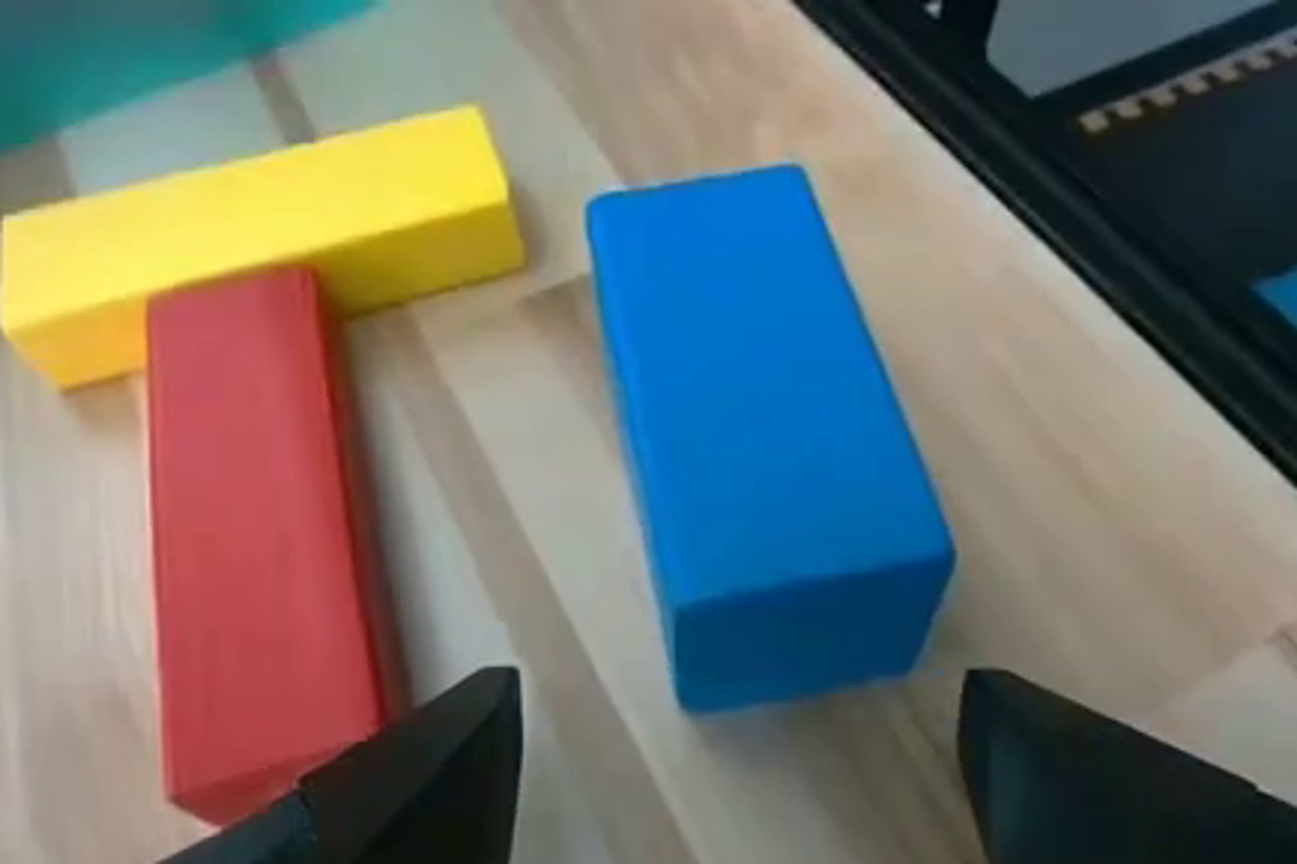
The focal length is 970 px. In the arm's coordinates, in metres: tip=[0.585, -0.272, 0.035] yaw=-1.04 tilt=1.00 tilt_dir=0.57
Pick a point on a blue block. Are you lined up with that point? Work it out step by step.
Blue block: at (757, 423)
Spot straight below the gripper: (750, 717)
Offset right in the picture ≈ 0.002 m
Offset up in the picture ≈ 0.021 m
Picture right, in the arm's axes = (cos(yaw), sin(yaw)) = (cos(-1.04), sin(-1.04)) = (0.506, -0.862)
Picture up, in the arm's axes = (-sin(yaw), cos(yaw)) = (0.862, 0.506)
Move = offset right · picture right + offset up · picture up = 0.002 · (0.506, -0.862) + 0.021 · (0.862, 0.506) = (0.019, 0.009) m
New position = tip + move = (0.585, -0.272) + (0.019, 0.009) = (0.604, -0.263) m
Length of the move = √(0.019² + 0.009²) = 0.021 m
Lined up (within 0.02 m)? 0.021 ≥ 0.02, so no
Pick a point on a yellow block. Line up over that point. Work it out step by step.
Yellow block: at (267, 234)
Spot straight below the gripper: (750, 717)
Offset right in the picture ≈ -0.066 m
Offset up in the picture ≈ 0.071 m
Picture right, in the arm's axes = (cos(yaw), sin(yaw)) = (cos(-1.04), sin(-1.04)) = (0.506, -0.862)
Picture up, in the arm's axes = (-sin(yaw), cos(yaw)) = (0.862, 0.506)
Move = offset right · picture right + offset up · picture up = -0.066 · (0.506, -0.862) + 0.071 · (0.862, 0.506) = (0.028, 0.093) m
New position = tip + move = (0.585, -0.272) + (0.028, 0.093) = (0.613, -0.179) m
Length of the move = √(0.028² + 0.093²) = 0.097 m
Lined up before moving (within 0.02 m)? 0.097 ≥ 0.02, so no
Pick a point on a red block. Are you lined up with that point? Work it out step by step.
Red block: at (258, 539)
Spot straight below the gripper: (750, 717)
Offset right in the picture ≈ -0.058 m
Offset up in the picture ≈ 0.020 m
Picture right, in the arm's axes = (cos(yaw), sin(yaw)) = (cos(-1.04), sin(-1.04)) = (0.506, -0.862)
Picture up, in the arm's axes = (-sin(yaw), cos(yaw)) = (0.862, 0.506)
Move = offset right · picture right + offset up · picture up = -0.058 · (0.506, -0.862) + 0.020 · (0.862, 0.506) = (-0.012, 0.060) m
New position = tip + move = (0.585, -0.272) + (-0.012, 0.060) = (0.573, -0.212) m
Length of the move = √((-0.012)² + 0.060²) = 0.061 m
Lined up (within 0.02 m)? 0.061 ≥ 0.02, so no
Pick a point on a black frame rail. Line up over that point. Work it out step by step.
Black frame rail: at (1250, 393)
Spot straight below the gripper: (750, 717)
Offset right in the picture ≈ 0.076 m
Offset up in the picture ≈ 0.050 m
Picture right, in the arm's axes = (cos(yaw), sin(yaw)) = (cos(-1.04), sin(-1.04)) = (0.506, -0.862)
Picture up, in the arm's axes = (-sin(yaw), cos(yaw)) = (0.862, 0.506)
Move = offset right · picture right + offset up · picture up = 0.076 · (0.506, -0.862) + 0.050 · (0.862, 0.506) = (0.082, -0.040) m
New position = tip + move = (0.585, -0.272) + (0.082, -0.040) = (0.667, -0.312) m
Length of the move = √(0.082² + (-0.040)²) = 0.091 m
Lined up before moving (within 0.02 m)? 0.091 ≥ 0.02, so no
